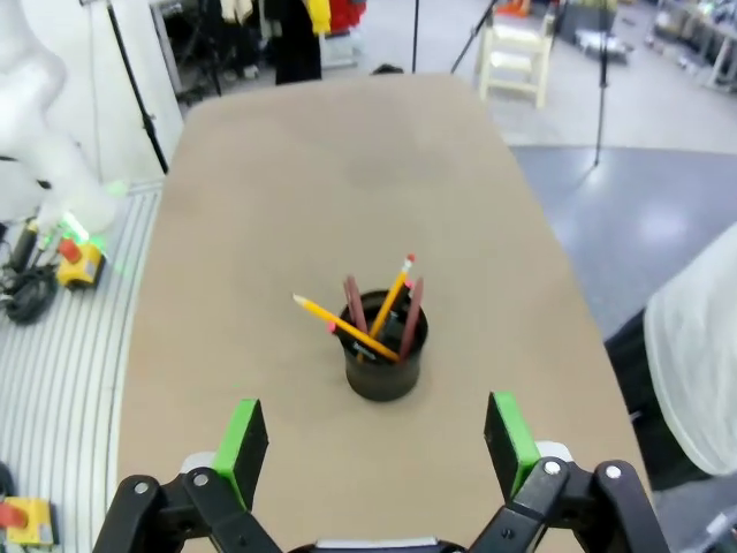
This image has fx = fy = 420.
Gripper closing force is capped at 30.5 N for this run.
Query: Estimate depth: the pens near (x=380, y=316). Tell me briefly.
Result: Looks like 0.39 m.
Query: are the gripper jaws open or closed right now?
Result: The jaws are open, with a wide gap between them.
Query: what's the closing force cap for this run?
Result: 30.5 N
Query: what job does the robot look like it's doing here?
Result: It seems to be handling pencils and pens at a black cup, either picking them out or putting them in.
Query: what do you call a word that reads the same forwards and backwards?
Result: It's called a palindrome.
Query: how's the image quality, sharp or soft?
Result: It's a bit soft and blurry overall, with bright areas that look washed out.
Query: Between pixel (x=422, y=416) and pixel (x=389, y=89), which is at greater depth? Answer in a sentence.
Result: Pixel (x=389, y=89) sits farther back.
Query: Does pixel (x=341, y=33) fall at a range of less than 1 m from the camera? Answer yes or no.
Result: No
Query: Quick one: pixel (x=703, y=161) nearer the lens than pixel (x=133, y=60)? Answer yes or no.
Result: No
